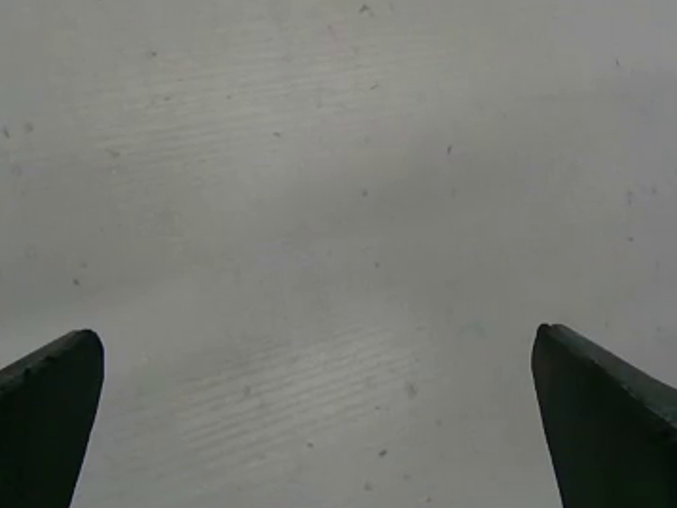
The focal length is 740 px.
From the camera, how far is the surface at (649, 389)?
Estimated at 10.7cm.

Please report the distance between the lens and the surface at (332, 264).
Approximately 30.8cm.

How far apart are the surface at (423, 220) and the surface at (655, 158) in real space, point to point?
About 13.1cm apart.

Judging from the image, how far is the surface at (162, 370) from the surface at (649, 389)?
Around 21.4cm, point to point.

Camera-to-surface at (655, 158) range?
I'd estimate 35.9cm.

